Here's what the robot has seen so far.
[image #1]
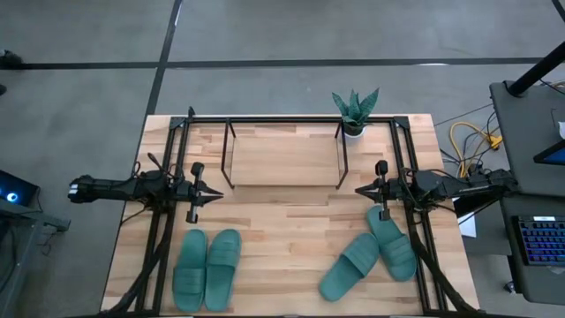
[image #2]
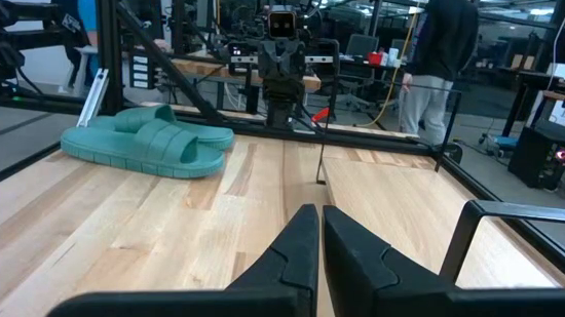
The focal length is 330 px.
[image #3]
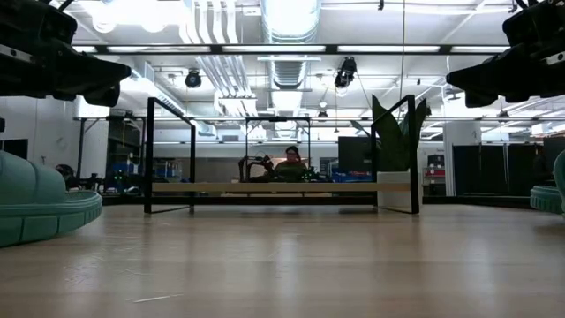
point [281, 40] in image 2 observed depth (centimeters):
56.2
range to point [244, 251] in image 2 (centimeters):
37.4
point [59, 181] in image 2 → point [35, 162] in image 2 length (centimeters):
8.0
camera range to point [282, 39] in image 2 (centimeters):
56.3
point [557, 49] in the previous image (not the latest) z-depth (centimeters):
340.2
